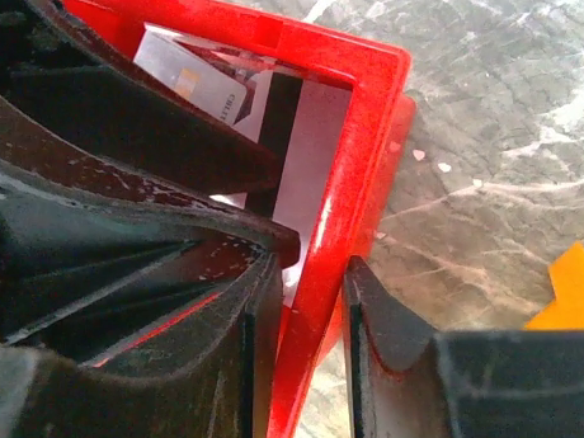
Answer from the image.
Q1. What's the camera depth reading for pixel (221, 366)? Tell me briefly.
A1. It's 76 mm away.

Q2. So how far away from us is pixel (23, 117) in this picture? Tell me briefly.
A2. Roughly 97 mm.

Q3. If I'm looking through this camera, how far away is pixel (521, 64)? Tell me briefly.
A3. It's about 167 mm away.

Q4. How far back from the lens is pixel (495, 26)? Tell me briefly.
A4. That's 169 mm.

Q5. Please give distance of pixel (75, 208) from pixel (312, 175). Tell me briefly.
A5. They're about 88 mm apart.

Q6. Tell me how far into the scene pixel (476, 189) sits, measured from the camera. Tell me briefly.
A6. 180 mm, roughly.

